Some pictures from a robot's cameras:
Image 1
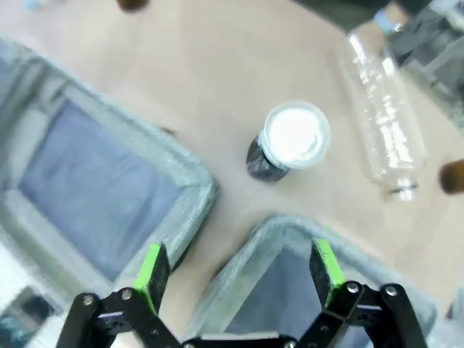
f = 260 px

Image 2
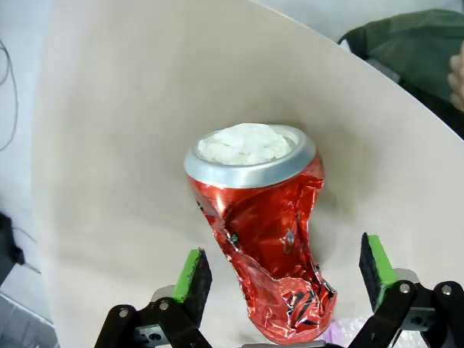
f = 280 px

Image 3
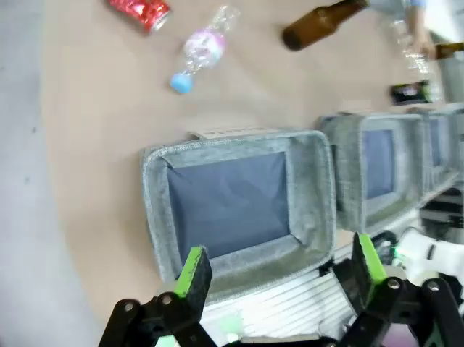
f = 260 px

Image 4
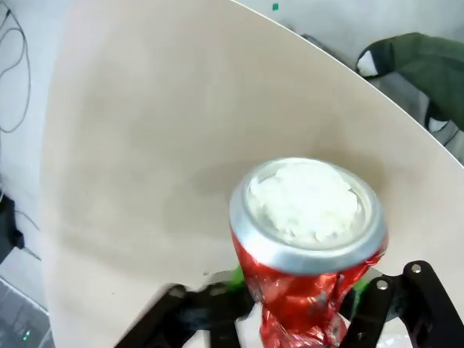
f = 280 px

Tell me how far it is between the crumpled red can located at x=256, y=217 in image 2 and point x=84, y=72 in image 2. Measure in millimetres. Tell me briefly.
Best guess: 109 millimetres.
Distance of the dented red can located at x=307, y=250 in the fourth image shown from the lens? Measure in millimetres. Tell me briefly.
Estimated at 86 millimetres.
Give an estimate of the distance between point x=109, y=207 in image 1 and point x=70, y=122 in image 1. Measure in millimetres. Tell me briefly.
Around 139 millimetres.
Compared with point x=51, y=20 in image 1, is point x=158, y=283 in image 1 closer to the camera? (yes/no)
Yes
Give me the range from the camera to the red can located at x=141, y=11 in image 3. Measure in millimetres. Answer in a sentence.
The red can located at x=141, y=11 in image 3 sits about 312 millimetres away.
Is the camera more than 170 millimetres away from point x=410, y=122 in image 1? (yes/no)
Yes
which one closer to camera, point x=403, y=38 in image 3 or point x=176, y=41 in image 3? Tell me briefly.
Looks like point x=176, y=41 in image 3.
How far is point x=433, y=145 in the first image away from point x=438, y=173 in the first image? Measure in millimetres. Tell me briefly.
48 millimetres or so.
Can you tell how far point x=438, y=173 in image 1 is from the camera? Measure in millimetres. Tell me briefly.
330 millimetres from the camera.
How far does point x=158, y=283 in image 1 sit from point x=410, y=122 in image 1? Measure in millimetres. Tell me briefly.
Straight line: 408 millimetres.
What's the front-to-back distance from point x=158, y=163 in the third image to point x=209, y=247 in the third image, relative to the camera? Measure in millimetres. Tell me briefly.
by 86 millimetres
